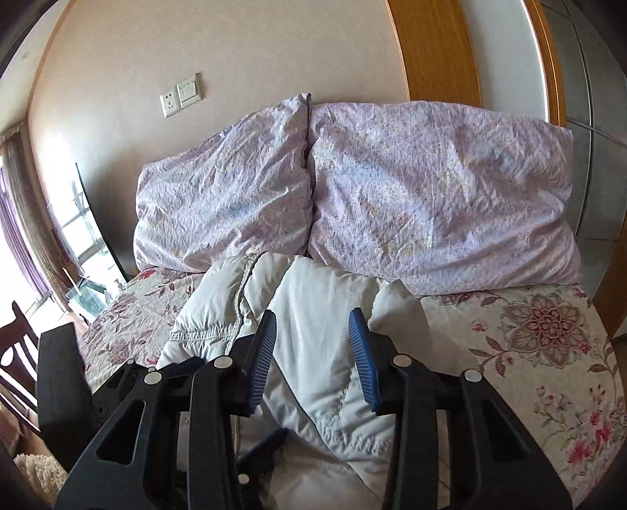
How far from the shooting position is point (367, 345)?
85 millimetres

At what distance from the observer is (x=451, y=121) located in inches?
12.38

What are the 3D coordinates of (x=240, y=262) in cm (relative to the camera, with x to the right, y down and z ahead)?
(-6.6, 0.6, 21.3)

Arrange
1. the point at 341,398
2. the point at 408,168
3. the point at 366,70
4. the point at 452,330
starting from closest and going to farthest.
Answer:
the point at 341,398, the point at 452,330, the point at 408,168, the point at 366,70

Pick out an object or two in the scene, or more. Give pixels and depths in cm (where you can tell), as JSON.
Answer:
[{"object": "wall socket", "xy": [170, 104], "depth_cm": 53.5}, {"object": "dark chair", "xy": [19, 353]}, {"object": "floral bedsheet", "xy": [528, 353]}, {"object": "jacket", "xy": [313, 353], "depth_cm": 12.9}]

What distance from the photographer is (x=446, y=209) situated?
0.320m

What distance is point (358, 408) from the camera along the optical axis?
10.4 centimetres

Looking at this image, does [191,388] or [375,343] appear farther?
[375,343]

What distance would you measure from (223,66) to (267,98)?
167 millimetres

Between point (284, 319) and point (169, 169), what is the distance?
0.638 meters

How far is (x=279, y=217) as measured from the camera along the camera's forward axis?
0.447 meters

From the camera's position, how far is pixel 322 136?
405 millimetres

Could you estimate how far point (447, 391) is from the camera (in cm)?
6.1

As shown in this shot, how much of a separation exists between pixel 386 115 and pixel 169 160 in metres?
0.585

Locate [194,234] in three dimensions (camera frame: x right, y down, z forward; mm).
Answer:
(-289, -50, 538)

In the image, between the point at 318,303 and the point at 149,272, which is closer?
the point at 318,303

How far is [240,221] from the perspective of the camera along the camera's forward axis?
46.3 cm

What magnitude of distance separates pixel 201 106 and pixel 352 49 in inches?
16.76
